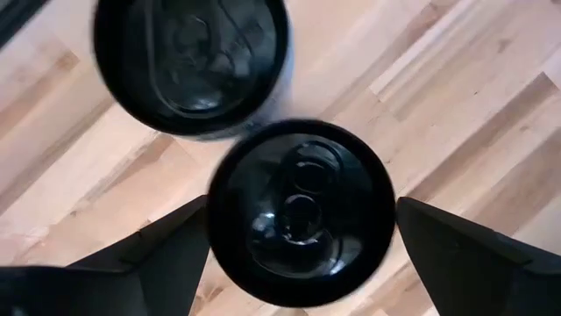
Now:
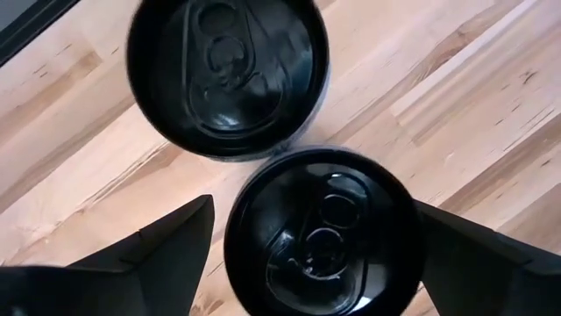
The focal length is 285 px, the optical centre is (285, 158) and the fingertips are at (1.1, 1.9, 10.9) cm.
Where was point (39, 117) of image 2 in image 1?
[21, 121]
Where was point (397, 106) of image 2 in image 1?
[377, 84]
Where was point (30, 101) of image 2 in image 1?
[9, 106]
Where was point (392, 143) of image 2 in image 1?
[374, 120]
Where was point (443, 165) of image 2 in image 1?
[426, 138]
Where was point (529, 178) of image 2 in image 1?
[509, 144]
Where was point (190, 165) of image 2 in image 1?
[178, 158]
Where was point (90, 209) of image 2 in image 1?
[83, 211]
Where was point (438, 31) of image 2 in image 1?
[412, 5]
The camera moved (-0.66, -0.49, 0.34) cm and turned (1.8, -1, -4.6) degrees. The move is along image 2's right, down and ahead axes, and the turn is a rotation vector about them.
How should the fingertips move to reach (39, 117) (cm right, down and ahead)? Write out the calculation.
Same point in image 1: (21, 121)
Lens distortion: small
Corrected for the turn = (21, 121) rotated by (-1.8, 1, 4.6) degrees = (35, 110)
Disparity in y = 110 - 117 = -7 px, too small to triangulate
Depth by eye ≈ 23.6 cm
Right of the camera ≈ -20.8 cm
Down from the camera ≈ -3.4 cm
Offset = (right, down, depth) - fingertips = (-20.8, -3.4, 23.6) - (1.1, 1.9, 10.9) = (-21.9, -5.3, 12.7) cm
Between the fingers? no
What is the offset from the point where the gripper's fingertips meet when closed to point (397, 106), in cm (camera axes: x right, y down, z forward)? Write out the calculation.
Same point in image 1: (377, 84)
Lens distortion: small
Corrected for the turn = (377, 84) rotated by (-1.8, 1, 4.6) degrees = (387, 101)
Disparity in x = 387 - 397 = -10 px
Pixels from centre = 387 - 285 = 102 px
Depth = (focal length * move right - pixels from centre * move ahead) / disparity = (285 * (-0.66) - 102 * 0.34) / (-10) = (-188.1 - 34.68) / (-10) = -222.78 / (-10) = 22.3 cm
Right of the camera = (x - centre x) * depth / focal length = (397 - 285) * 22.3 / 285 = 8.8 cm
Down from the camera = (y - centre y) * depth / focal length = (106 - 158) * 22.3 / 285 = -4.1 cm
Offset = (right, down, depth) - fingertips = (8.8, -4.1, 22.3) - (1.1, 1.9, 10.9) = (7.7, -6.0, 11.4) cm
Between the fingers? no
